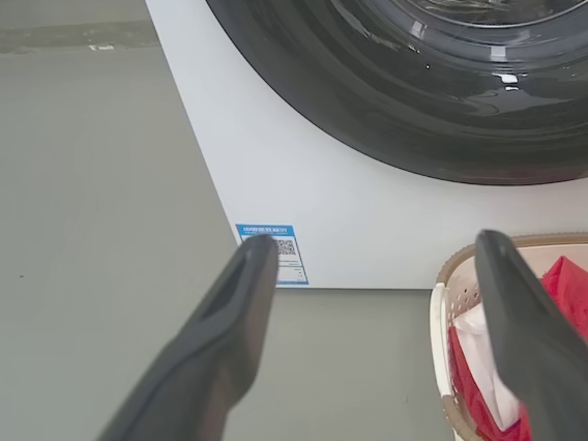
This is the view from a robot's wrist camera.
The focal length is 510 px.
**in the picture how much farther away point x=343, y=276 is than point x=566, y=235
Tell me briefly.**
Just about 15 cm.

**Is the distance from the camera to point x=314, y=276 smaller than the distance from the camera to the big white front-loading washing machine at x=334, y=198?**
no

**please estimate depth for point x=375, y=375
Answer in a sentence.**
I'd estimate 59 cm.

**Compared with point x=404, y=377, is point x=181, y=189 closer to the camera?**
no

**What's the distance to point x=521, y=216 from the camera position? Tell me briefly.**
51 cm from the camera.

